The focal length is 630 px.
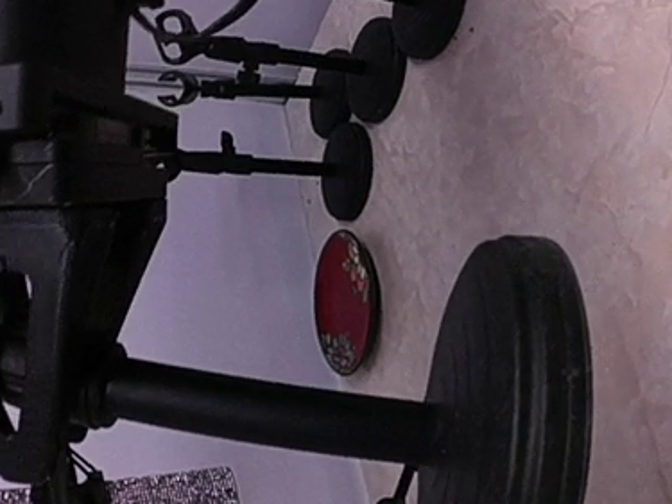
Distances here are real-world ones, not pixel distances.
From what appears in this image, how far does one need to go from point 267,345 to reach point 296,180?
0.884 ft

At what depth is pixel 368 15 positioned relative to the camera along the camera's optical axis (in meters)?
0.695

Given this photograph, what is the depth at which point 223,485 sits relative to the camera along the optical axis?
35.4 centimetres

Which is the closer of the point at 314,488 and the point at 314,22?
the point at 314,488

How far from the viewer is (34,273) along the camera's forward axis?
13.1cm

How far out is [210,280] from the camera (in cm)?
79.6

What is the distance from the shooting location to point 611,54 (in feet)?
1.168

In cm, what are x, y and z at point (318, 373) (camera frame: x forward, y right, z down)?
(77.4, -2.3, 15.0)

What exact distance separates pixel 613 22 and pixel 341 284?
44.2 centimetres

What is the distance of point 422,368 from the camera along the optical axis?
1.865ft

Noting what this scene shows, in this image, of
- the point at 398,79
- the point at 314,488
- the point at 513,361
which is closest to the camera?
the point at 513,361

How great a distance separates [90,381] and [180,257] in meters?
0.661

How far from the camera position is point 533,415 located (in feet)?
0.378

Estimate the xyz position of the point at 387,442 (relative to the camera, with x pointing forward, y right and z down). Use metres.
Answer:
(0.156, 0.013, 0.048)

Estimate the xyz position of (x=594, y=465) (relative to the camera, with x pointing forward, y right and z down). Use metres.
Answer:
(0.364, 0.162, 0.137)

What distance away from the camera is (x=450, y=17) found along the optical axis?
51.9 centimetres

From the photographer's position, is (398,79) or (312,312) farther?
(312,312)

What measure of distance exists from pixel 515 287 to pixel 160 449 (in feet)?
2.027

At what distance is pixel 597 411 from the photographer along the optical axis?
1.197ft

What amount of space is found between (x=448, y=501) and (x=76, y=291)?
100 mm

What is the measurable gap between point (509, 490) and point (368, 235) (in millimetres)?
567

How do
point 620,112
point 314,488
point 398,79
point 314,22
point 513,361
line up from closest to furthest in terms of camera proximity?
point 513,361
point 620,112
point 398,79
point 314,488
point 314,22

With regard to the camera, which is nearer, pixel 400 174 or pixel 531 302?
pixel 531 302
